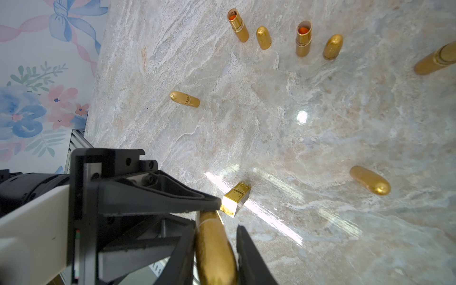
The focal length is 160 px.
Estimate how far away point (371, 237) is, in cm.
21.6
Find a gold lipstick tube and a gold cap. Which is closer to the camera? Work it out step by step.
Gold lipstick tube: pixel (239, 29), depth ≈ 24.9 cm
Gold cap: pixel (334, 43), depth ≈ 19.5 cm
Compare the depths: 19.5 < 24.9
Closer: gold cap
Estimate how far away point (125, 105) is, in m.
0.436
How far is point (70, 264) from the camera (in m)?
0.106
